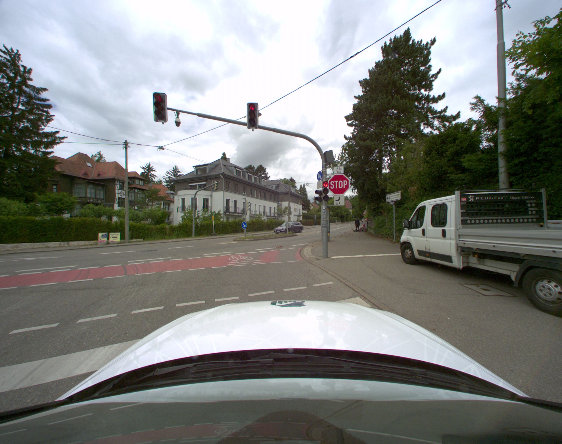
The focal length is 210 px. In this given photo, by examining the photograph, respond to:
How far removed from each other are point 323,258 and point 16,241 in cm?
2582

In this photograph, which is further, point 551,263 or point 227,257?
point 227,257

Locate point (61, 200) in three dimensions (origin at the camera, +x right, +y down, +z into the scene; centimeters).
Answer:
(-2718, -247, 2559)

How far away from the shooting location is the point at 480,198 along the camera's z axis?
5.09 metres

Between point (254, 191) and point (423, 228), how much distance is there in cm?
4016

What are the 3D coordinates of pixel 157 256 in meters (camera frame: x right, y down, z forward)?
(-6.09, 1.66, 10.01)

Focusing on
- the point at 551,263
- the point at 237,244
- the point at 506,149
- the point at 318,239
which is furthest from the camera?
the point at 318,239

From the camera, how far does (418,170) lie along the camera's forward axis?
11075 millimetres

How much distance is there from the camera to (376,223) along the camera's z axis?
17.6m

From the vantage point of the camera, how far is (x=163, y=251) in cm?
1187

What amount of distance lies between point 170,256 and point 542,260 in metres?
11.3

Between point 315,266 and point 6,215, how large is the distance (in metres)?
32.2

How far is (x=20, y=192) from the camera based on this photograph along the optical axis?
86.3 feet

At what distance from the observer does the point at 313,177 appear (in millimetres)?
9158

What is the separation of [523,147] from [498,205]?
2.06m

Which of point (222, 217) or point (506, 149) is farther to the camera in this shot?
point (222, 217)

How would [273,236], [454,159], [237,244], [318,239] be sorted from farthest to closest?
[273,236]
[318,239]
[237,244]
[454,159]

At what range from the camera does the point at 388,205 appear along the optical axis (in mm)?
15691

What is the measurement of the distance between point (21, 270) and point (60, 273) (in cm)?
210

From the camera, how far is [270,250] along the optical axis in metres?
11.4

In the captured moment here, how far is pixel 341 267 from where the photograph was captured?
6899 mm

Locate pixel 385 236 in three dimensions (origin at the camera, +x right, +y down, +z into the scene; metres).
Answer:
(7.61, 1.18, 15.87)

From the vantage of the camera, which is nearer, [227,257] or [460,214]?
[460,214]
